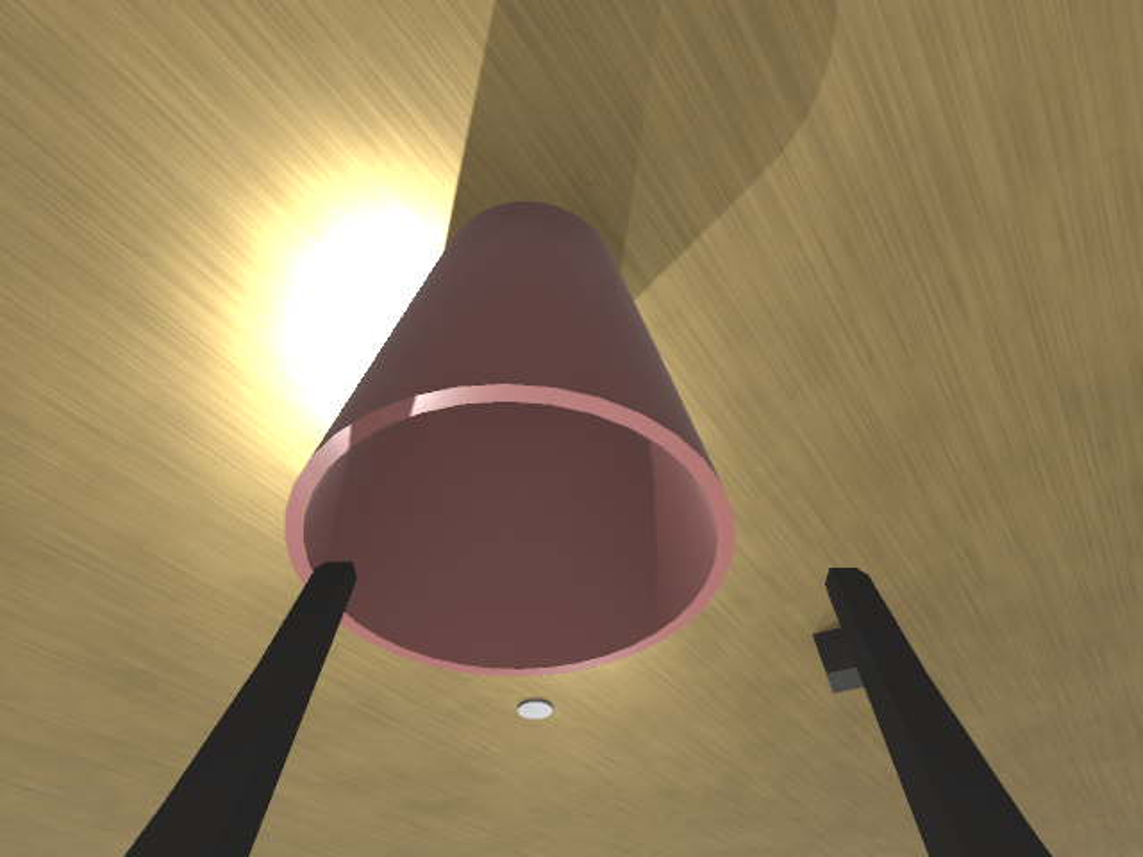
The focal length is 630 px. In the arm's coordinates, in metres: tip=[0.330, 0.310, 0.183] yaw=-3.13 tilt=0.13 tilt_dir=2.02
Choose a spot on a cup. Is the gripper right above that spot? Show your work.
Cup: pixel (517, 484)
Where the gripper would land: (570, 262)
Error right in the picture ≈ -0.016 m
Error up in the picture ≈ -0.040 m
Picture right, in the arm's axes = (cos(yaw), sin(yaw)) = (cos(-3.13), sin(-3.13)) = (-1.000, -0.012)
Picture up, in the arm's axes = (-sin(yaw), cos(yaw)) = (0.012, -1.000)
Move = error right × picture right + error up × picture up = -0.016 × (-1.000, -0.012) + (-0.040) × (0.012, -1.000) = (0.016, 0.040) m
Goal = tip + move = (0.330, 0.310) + (0.016, 0.040) = (0.346, 0.350) m
Length of the move = √(0.016² + 0.040²) = 0.043 m
Lined up (within 0.02 m)? 0.043 ≥ 0.02, so no
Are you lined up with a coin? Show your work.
Coin: pixel (534, 709)
Where the gripper would land: (570, 262)
Error right in the picture ≈ -0.023 m
Error up in the picture ≈ -0.267 m
Picture right, in the arm's axes = (cos(yaw), sin(yaw)) = (cos(-3.13), sin(-3.13)) = (-1.000, -0.012)
Picture up, in the arm's axes = (-sin(yaw), cos(yaw)) = (0.012, -1.000)
Move = error right × picture right + error up × picture up = -0.023 × (-1.000, -0.012) + (-0.267) × (0.012, -1.000) = (0.020, 0.267) m
Goal = tip + move = (0.330, 0.310) + (0.020, 0.267) = (0.350, 0.577) m
Length of the move = √(0.020² + 0.267²) = 0.268 m
Lined up (within 0.02 m)? 0.268 ≥ 0.02, so no
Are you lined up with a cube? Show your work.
Cube: pixel (838, 661)
Where the gripper would land: (570, 262)
Error right in the picture ≈ 0.125 m
Error up in the picture ≈ -0.199 m
Picture right, in the arm's axes = (cos(yaw), sin(yaw)) = (cos(-3.13), sin(-3.13)) = (-1.000, -0.012)
Picture up, in the arm's axes = (-sin(yaw), cos(yaw)) = (0.012, -1.000)
Move = error right × picture right + error up × picture up = 0.125 × (-1.000, -0.012) + (-0.199) × (0.012, -1.000) = (-0.127, 0.198) m
Goal = tip + move = (0.330, 0.310) + (-0.127, 0.198) = (0.203, 0.508) m
Length of the move = √((-0.127)² + 0.198²) = 0.235 m
Lined up (within 0.02 m)? 0.235 ≥ 0.02, so no
